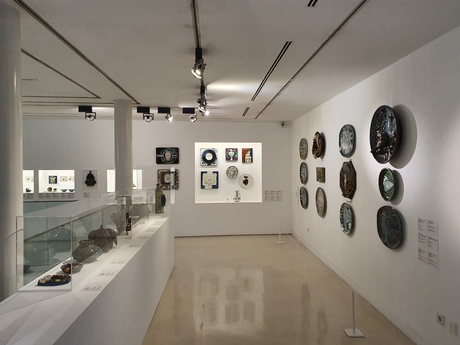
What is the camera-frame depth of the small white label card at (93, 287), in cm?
209.2
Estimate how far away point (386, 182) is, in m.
3.541
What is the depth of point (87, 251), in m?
2.504
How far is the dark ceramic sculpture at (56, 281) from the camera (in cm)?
197.9
